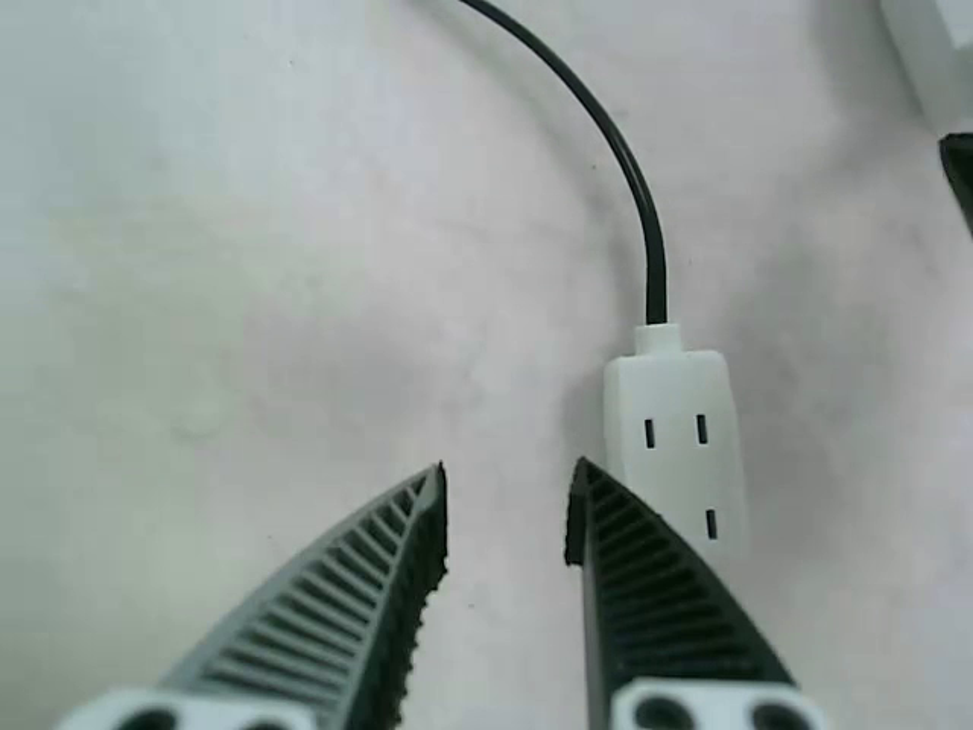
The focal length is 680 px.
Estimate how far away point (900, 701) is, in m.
0.17
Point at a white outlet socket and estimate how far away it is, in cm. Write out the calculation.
Location: (675, 458)
Opposite edges: (607, 453), (740, 438)
Span in pixels = √((740 - 607)² + (453 - 438)²) = 134 px
Real span ≈ 3.0 cm
Depth = focal length × real span / span in pixels = 680 × 3.0 / 134 = 15.2 cm
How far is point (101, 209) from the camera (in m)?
0.19
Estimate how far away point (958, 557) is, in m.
0.17
